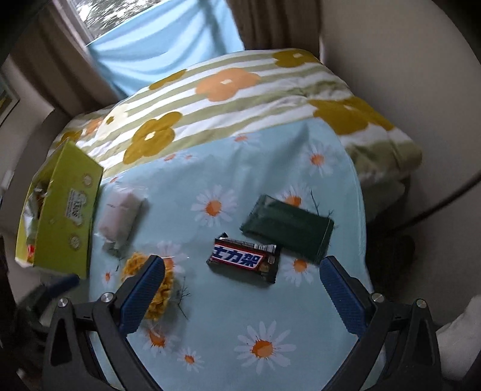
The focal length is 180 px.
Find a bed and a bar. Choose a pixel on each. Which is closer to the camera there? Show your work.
Bed: pixel (240, 99), depth ≈ 61.5 cm
Bar: pixel (243, 259), depth ≈ 18.2 cm
Comparison: 18.2 < 61.5
Answer: bar
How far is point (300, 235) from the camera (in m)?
0.188
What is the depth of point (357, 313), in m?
0.061
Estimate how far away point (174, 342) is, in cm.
16.8
